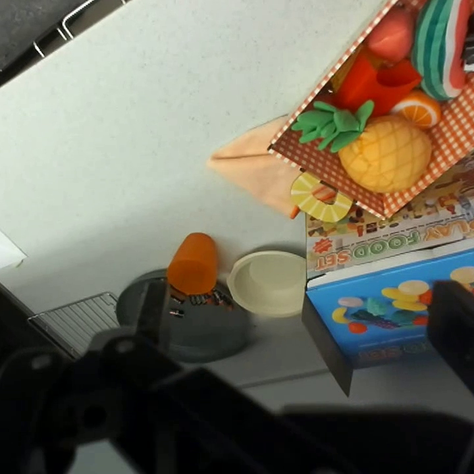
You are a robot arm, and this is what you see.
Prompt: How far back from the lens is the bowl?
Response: Its depth is about 83.9 cm.

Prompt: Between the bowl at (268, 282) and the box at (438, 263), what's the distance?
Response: About 34.3 cm.

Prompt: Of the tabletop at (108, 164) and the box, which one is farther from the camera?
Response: The tabletop lies farther out.

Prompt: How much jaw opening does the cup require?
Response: Looks like 7.5 cm.

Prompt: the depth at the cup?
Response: Maybe 74.4 cm.

